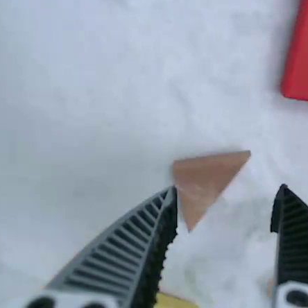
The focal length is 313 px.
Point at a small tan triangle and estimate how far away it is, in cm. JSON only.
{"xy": [206, 179], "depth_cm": 14.5}
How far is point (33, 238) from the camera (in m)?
0.160
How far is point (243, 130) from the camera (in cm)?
13.8
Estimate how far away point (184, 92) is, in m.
0.132
